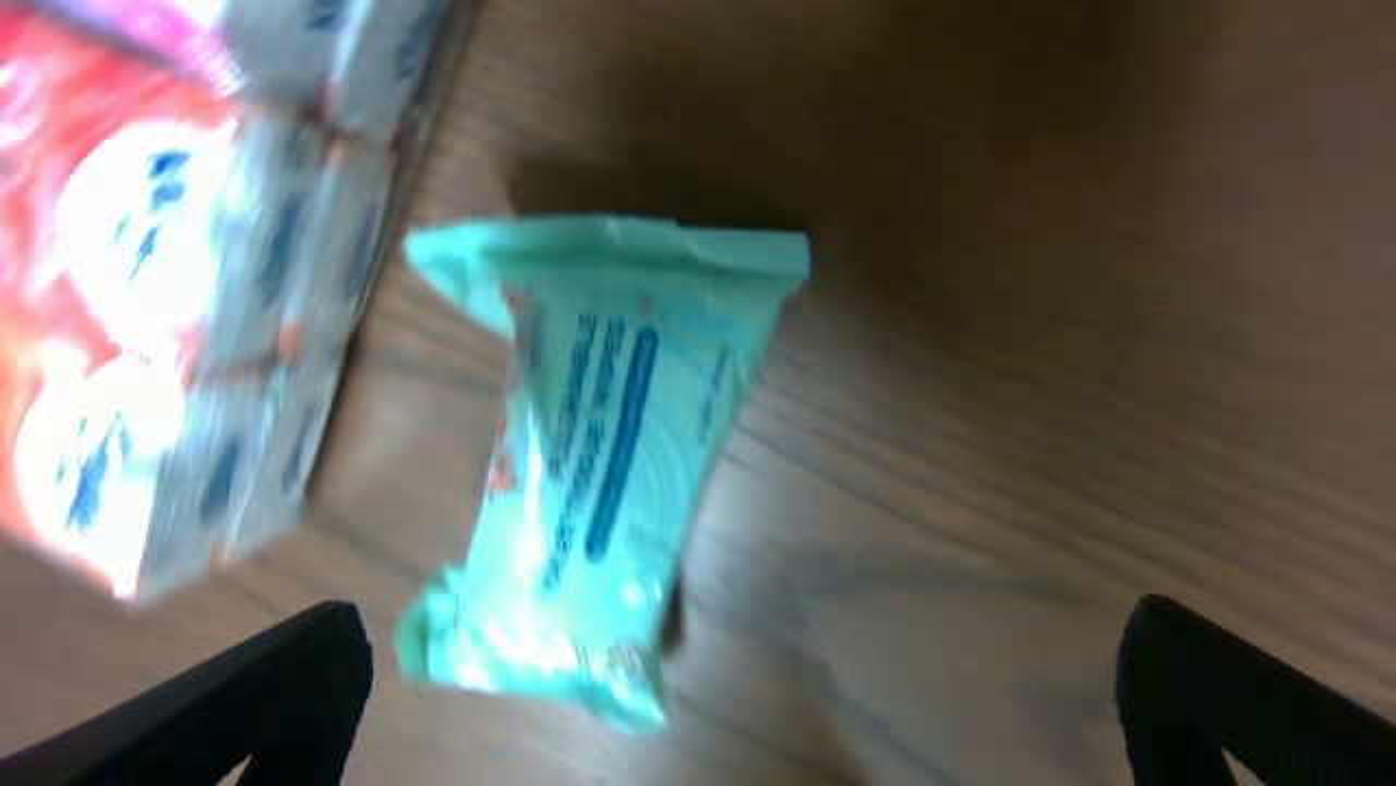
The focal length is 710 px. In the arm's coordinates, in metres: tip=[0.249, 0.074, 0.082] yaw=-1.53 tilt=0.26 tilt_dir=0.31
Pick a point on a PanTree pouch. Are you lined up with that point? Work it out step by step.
PanTree pouch: pixel (633, 302)
Where the gripper would land: (720, 479)
Error right in the picture ≈ -0.017 m
Error up in the picture ≈ 0.040 m
Picture right, in the arm's axes = (cos(yaw), sin(yaw)) = (cos(-1.53), sin(-1.53)) = (0.041, -0.999)
Picture up, in the arm's axes = (-sin(yaw), cos(yaw)) = (0.999, 0.041)
Move = error right × picture right + error up × picture up = -0.017 × (0.041, -0.999) + 0.040 × (0.999, 0.041) = (0.039, 0.019) m
Goal = tip + move = (0.249, 0.074) + (0.039, 0.019) = (0.288, 0.093) m
Length of the move = √(0.039² + 0.019²) = 0.043 m
Lined up (within 0.02 m)? 0.043 ≥ 0.02, so no
